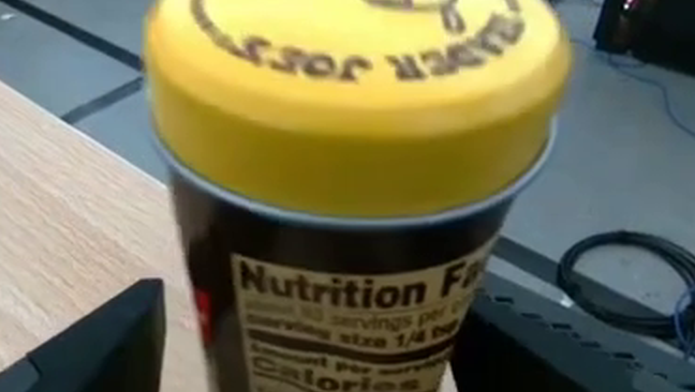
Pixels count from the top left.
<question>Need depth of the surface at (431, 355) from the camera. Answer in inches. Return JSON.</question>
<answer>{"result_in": 3}</answer>
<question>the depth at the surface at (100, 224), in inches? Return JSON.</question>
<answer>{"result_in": 8}</answer>
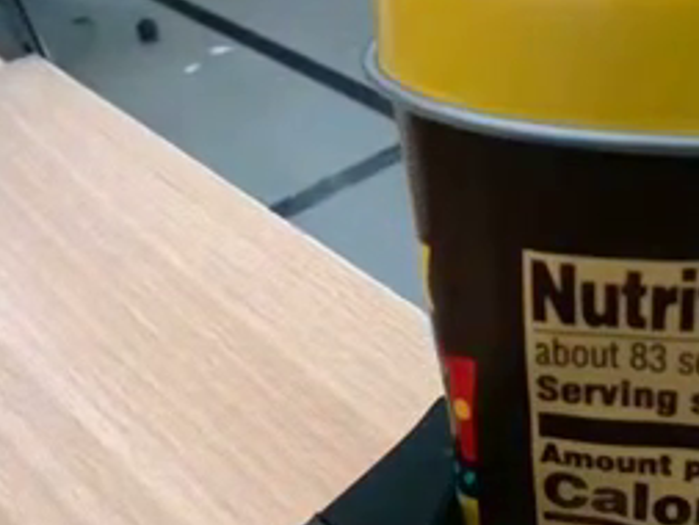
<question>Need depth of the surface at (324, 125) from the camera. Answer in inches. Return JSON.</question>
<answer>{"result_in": 90}</answer>
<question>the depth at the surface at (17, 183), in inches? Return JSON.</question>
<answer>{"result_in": 12}</answer>
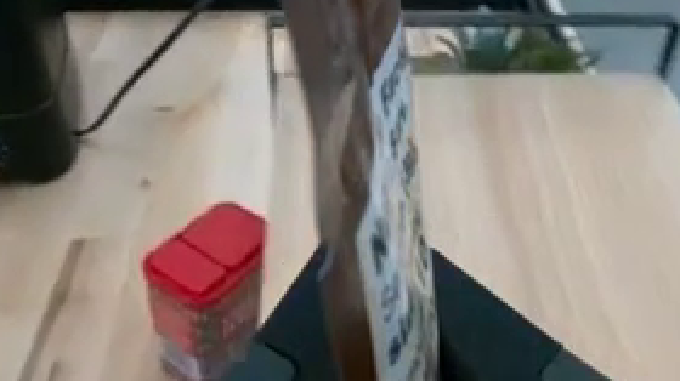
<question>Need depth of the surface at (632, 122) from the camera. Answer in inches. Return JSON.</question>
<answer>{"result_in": 15}</answer>
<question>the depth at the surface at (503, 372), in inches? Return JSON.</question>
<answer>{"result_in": 3}</answer>
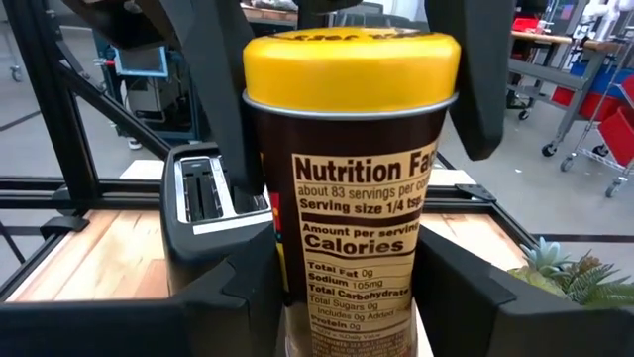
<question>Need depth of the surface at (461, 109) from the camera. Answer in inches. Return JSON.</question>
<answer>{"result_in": 3}</answer>
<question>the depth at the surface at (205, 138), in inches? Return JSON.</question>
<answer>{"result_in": 96}</answer>
